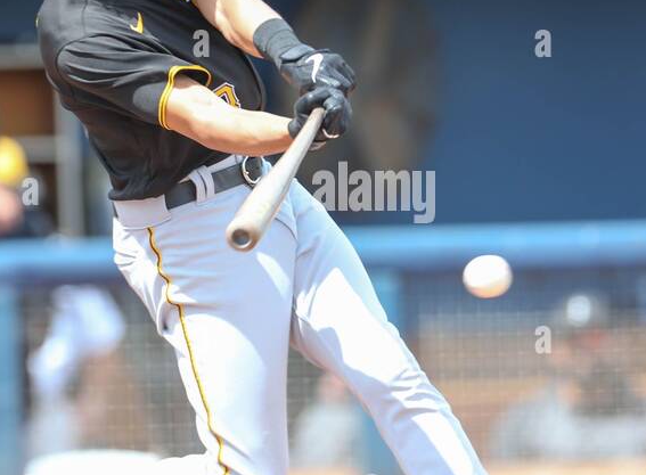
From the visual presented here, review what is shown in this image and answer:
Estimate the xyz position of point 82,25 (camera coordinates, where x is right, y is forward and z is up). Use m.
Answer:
(-0.56, 4.84, 0.49)

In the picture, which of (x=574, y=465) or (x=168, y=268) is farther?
(x=574, y=465)

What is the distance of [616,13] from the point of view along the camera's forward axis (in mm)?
12794

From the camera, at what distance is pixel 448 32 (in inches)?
506

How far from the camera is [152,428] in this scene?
29.9 feet

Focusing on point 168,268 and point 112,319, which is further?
point 112,319

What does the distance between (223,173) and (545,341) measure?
4.25 metres

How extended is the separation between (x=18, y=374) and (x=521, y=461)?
2.28 metres

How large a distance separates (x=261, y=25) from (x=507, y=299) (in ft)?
14.6

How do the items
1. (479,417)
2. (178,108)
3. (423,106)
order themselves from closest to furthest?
1. (178,108)
2. (479,417)
3. (423,106)

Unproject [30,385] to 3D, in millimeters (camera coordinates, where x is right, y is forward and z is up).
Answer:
(-1305, 9321, -661)

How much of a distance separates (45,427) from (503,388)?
2.03 m

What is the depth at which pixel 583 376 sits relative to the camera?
29.5 feet

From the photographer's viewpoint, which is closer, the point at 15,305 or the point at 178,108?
the point at 178,108

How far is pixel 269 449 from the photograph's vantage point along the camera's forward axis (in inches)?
196

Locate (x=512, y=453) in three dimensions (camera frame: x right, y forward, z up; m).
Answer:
(0.82, 9.03, -0.94)

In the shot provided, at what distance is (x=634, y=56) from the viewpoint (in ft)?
42.0

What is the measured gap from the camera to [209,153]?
497 centimetres

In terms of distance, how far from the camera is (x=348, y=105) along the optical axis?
185 inches

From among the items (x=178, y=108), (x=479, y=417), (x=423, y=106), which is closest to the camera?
(x=178, y=108)

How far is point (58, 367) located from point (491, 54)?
4.55 m

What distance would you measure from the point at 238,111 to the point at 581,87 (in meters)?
8.45

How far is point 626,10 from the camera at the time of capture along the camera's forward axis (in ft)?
42.0
